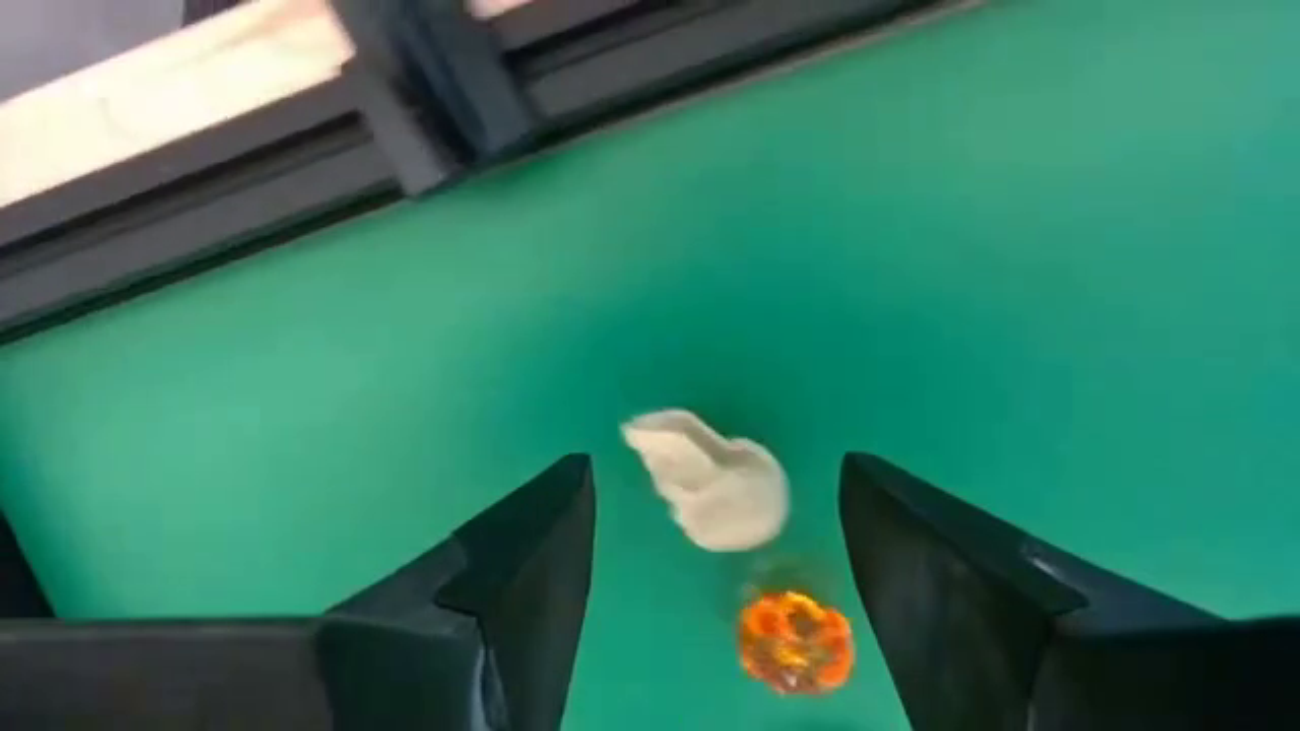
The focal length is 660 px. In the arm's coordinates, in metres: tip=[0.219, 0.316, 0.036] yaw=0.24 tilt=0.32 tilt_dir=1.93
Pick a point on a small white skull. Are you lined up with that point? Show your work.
Small white skull: pixel (707, 482)
Where the gripper would land: (716, 479)
Offset right in the image: about -0.001 m
Offset up in the image: about -0.001 m
Image right, in the arm's axes = (cos(yaw), sin(yaw)) = (cos(0.24), sin(0.24)) = (0.971, 0.238)
Image up, in the arm's axes = (-sin(yaw), cos(yaw)) = (-0.238, 0.971)
Move = offset right * image right + offset up * image up = -0.001 * (0.971, 0.238) + (-0.001) * (-0.238, 0.971) = (-0.001, -0.001) m
Target = tip + move = (0.219, 0.316) + (-0.001, -0.001) = (0.218, 0.315) m
Distance to move = sqrt((-0.001)^2 + (-0.001)^2) = 0.001 m
Lined up (within 0.02 m)? 0.001 < 0.02, so yes
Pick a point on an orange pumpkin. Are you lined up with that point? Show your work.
Orange pumpkin: pixel (791, 638)
Where the gripper would land: (716, 479)
Offset right in the image: about 0.015 m
Offset up in the image: about -0.032 m
Image right, in the arm's axes = (cos(yaw), sin(yaw)) = (cos(0.24), sin(0.24)) = (0.971, 0.238)
Image up, in the arm's axes = (-sin(yaw), cos(yaw)) = (-0.238, 0.971)
Move = offset right * image right + offset up * image up = 0.015 * (0.971, 0.238) + (-0.032) * (-0.238, 0.971) = (0.022, -0.028) m
Target = tip + move = (0.219, 0.316) + (0.022, -0.028) = (0.241, 0.288) m
Distance to move = sqrt(0.022^2 + (-0.028)^2) = 0.036 m
Lined up (within 0.02 m)? 0.036 >= 0.02, so no
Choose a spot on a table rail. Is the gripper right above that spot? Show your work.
Table rail: pixel (439, 82)
Where the gripper would land: (716, 479)
Offset right in the image: about -0.039 m
Offset up in the image: about 0.059 m
Image right, in the arm's axes = (cos(yaw), sin(yaw)) = (cos(0.24), sin(0.24)) = (0.971, 0.238)
Image up, in the arm's axes = (-sin(yaw), cos(yaw)) = (-0.238, 0.971)
Move = offset right * image right + offset up * image up = -0.039 * (0.971, 0.238) + 0.059 * (-0.238, 0.971) = (-0.052, 0.048) m
Target = tip + move = (0.219, 0.316) + (-0.052, 0.048) = (0.167, 0.364) m
Distance to move = sqrt((-0.052)^2 + 0.048^2) = 0.071 m
Lined up (within 0.02 m)? 0.071 >= 0.02, so no
